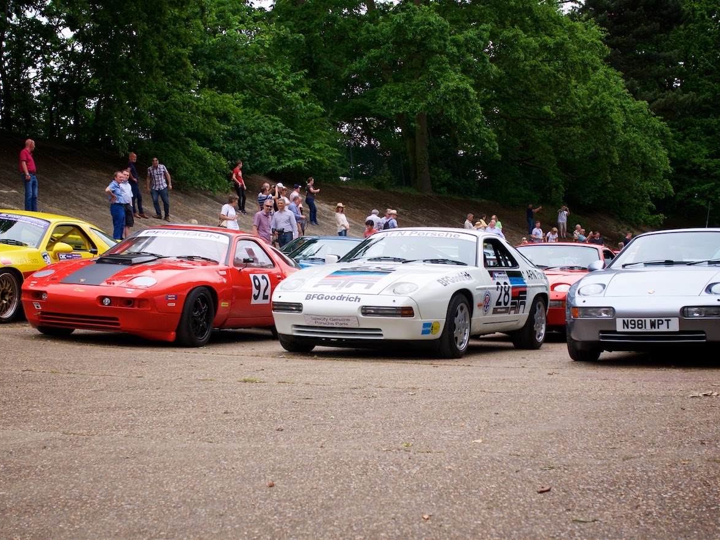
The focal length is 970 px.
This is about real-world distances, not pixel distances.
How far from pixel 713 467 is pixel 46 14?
84.5 ft

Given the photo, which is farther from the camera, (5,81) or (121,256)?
(5,81)

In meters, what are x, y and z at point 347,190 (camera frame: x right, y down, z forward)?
(-0.53, -3.43, 41.93)

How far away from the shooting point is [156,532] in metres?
3.53

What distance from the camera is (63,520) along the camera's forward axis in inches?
143

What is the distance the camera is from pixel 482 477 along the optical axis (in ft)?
14.3

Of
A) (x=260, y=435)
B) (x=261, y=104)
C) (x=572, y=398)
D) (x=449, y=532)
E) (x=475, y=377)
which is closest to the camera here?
(x=449, y=532)

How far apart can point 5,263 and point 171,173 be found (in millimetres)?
18944

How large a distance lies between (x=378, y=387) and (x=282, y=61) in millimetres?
35239

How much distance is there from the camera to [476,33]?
40715 millimetres

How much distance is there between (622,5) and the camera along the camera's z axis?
6043 centimetres

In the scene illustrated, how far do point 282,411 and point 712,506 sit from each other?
111 inches

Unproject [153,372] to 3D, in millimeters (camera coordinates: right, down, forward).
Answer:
(-1717, 852, 7974)

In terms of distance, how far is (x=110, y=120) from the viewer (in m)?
27.3

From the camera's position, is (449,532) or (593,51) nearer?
(449,532)

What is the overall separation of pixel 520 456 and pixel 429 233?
6.71 meters

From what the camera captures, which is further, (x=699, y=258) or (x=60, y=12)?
(x=60, y=12)

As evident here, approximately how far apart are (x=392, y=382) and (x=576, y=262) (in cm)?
836

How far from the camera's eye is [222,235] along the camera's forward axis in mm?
11971

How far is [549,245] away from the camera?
627 inches

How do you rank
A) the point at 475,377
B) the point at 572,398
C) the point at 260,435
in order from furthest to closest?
the point at 475,377 → the point at 572,398 → the point at 260,435

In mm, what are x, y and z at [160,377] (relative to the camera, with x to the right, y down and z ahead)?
(-1579, 855, 7601)

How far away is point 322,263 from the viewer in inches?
610
